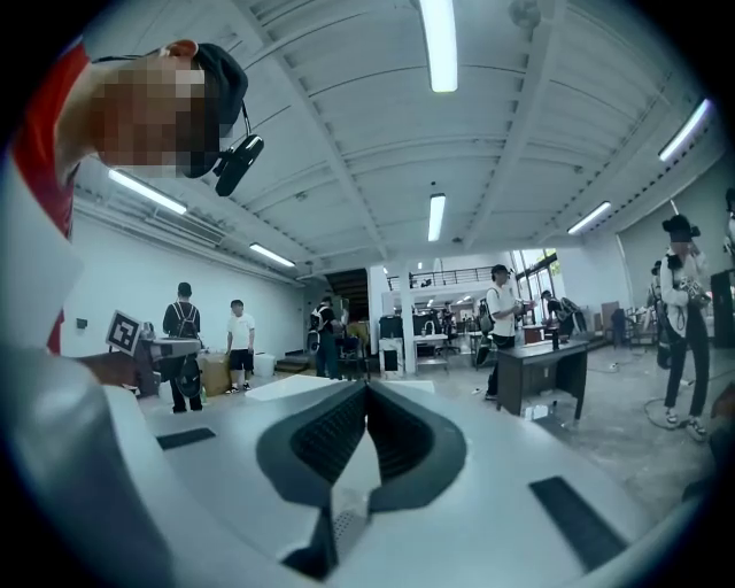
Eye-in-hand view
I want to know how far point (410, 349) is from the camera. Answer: 377.7 cm
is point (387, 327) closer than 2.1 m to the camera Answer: no
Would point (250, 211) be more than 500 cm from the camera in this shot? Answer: no
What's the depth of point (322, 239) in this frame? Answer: 344.8 cm
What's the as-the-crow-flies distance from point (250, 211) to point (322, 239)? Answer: 147.7 cm
